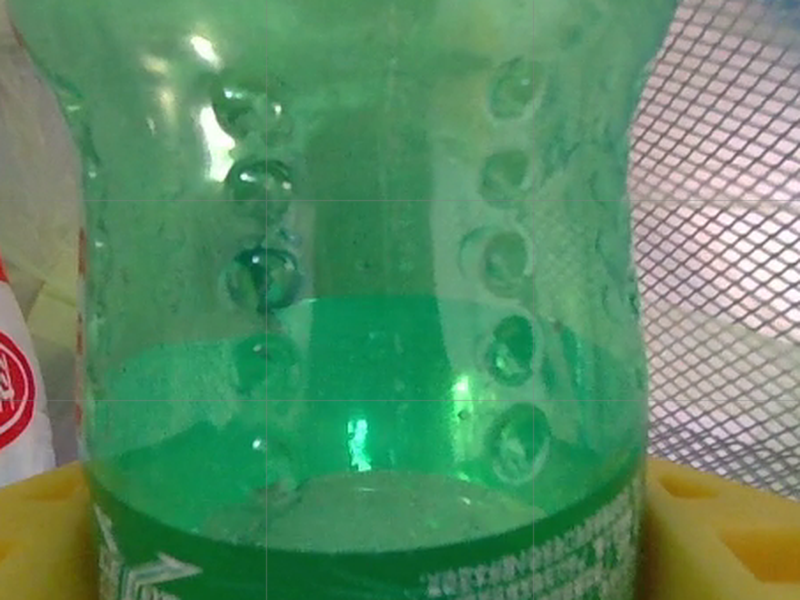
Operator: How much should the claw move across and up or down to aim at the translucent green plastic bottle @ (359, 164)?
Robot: 0.2 cm to the left, 4.9 cm up
